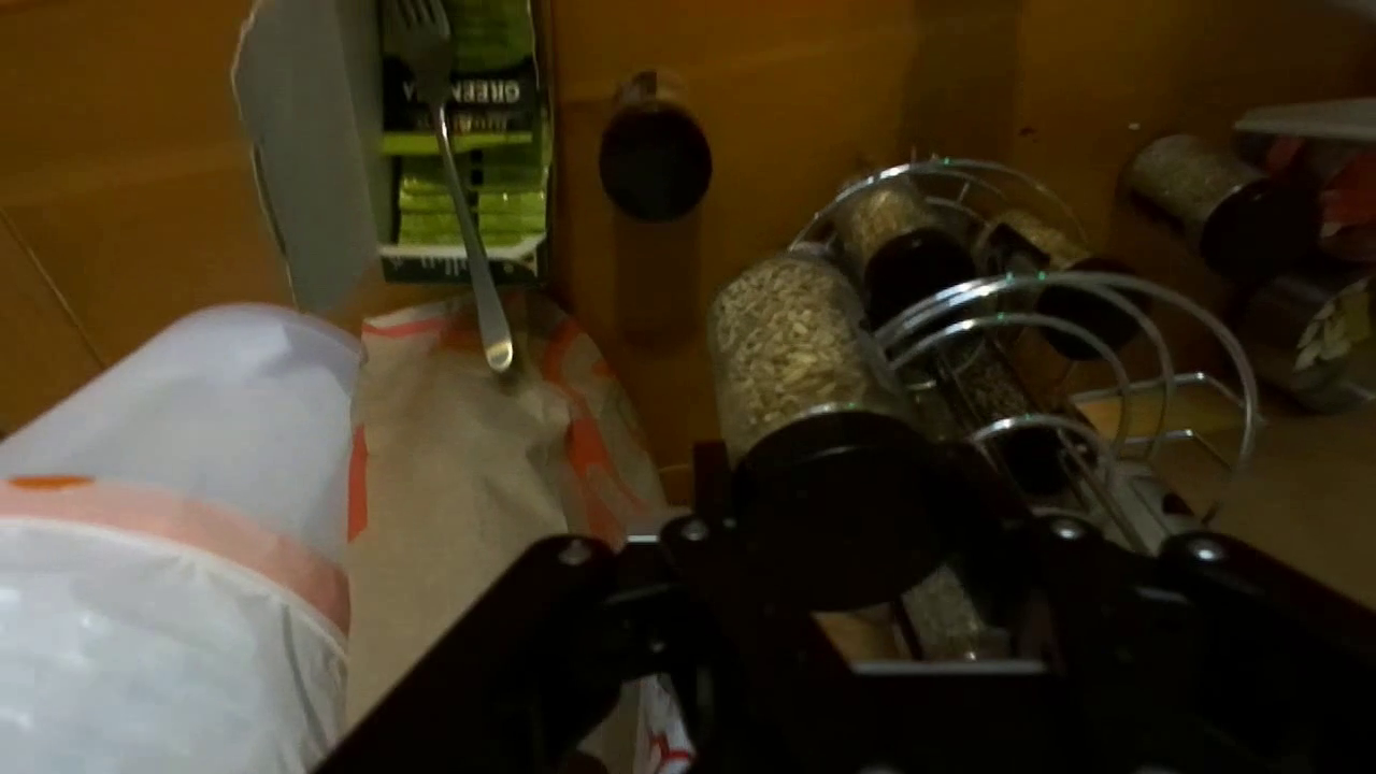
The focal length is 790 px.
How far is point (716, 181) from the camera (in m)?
0.40
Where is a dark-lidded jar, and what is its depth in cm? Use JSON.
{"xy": [1244, 216], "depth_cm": 33.9}
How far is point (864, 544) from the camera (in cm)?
15.6
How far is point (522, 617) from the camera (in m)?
0.10
